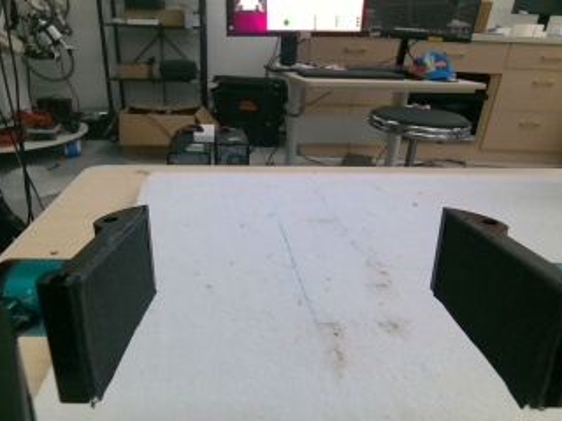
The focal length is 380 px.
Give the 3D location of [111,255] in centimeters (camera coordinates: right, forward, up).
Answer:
(-3.5, 7.6, -0.9)

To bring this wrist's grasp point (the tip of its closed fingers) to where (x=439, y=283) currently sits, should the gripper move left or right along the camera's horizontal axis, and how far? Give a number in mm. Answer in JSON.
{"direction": "right", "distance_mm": 41}

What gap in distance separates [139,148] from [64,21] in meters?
1.01

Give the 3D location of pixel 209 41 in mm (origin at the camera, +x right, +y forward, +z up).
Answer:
(-554, 2914, 1313)

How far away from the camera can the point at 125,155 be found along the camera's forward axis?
2.53 m

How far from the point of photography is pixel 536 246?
32.5 cm

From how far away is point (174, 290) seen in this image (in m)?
0.24

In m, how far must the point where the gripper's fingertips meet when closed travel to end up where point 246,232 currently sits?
0.20

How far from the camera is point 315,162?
263.9 cm

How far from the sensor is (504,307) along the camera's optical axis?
80mm

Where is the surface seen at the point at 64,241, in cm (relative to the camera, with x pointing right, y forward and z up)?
(-18.9, 32.0, -2.7)

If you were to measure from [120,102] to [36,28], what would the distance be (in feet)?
2.49

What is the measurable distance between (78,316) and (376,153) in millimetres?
2820

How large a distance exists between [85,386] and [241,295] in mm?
174

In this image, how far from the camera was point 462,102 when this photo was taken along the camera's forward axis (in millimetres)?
2705

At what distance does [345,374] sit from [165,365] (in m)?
0.09

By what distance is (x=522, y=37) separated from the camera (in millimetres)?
2524

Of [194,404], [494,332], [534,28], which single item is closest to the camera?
[494,332]

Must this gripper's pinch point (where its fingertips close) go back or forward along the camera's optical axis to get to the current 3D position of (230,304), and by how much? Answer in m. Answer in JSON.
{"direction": "forward", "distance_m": 0.117}

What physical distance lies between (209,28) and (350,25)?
1.56 meters

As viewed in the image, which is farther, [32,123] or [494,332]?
[32,123]

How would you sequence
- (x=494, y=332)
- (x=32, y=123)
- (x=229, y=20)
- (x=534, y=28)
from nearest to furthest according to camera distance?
(x=494, y=332) → (x=229, y=20) → (x=32, y=123) → (x=534, y=28)

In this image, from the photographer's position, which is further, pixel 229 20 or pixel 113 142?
pixel 113 142

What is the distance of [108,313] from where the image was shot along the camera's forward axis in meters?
0.07

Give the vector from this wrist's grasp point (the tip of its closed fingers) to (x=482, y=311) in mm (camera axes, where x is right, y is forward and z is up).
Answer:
(42, -27, -15)

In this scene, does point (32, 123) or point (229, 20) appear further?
point (32, 123)

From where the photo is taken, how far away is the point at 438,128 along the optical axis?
1168mm
